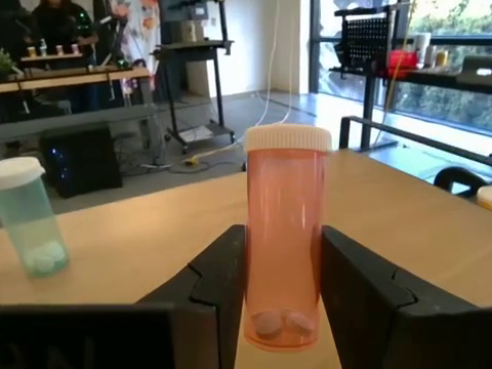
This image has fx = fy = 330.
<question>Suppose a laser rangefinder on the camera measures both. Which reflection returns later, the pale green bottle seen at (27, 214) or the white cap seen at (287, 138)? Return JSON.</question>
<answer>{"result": "the pale green bottle"}</answer>
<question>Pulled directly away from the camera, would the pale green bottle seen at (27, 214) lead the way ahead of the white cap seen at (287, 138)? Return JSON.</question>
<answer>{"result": "yes"}</answer>
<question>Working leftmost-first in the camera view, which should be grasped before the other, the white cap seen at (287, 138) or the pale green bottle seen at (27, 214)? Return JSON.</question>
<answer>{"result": "the pale green bottle"}</answer>
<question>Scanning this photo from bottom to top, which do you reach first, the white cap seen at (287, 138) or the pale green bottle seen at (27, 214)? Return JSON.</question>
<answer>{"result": "the pale green bottle"}</answer>
